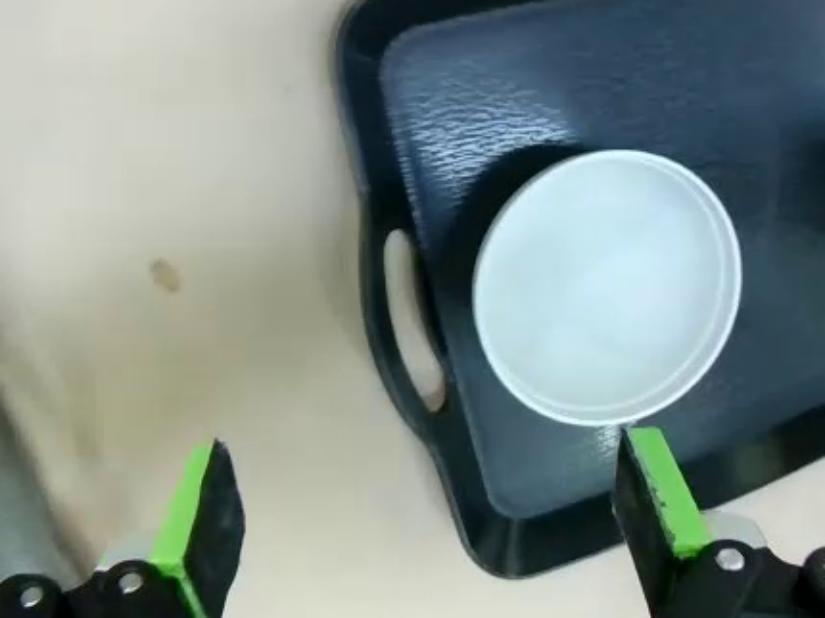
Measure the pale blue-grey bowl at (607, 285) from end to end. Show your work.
Real span: about 11.2 cm
Opposite edges: (607, 150), (607, 425)
Span in pixels = 425 - 150 = 275 px
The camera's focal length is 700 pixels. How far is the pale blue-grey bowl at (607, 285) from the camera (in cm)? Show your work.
Distance = focal length * real span / span in pixels = 700 * 11.2 / 275 = 28.5 cm
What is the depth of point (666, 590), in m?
0.103
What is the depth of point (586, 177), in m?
0.272
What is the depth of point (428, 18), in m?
0.287
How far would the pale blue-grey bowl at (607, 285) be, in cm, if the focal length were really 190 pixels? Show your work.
Distance = focal length * real span / span in pixels = 190 * 11.2 / 275 = 7.7 cm
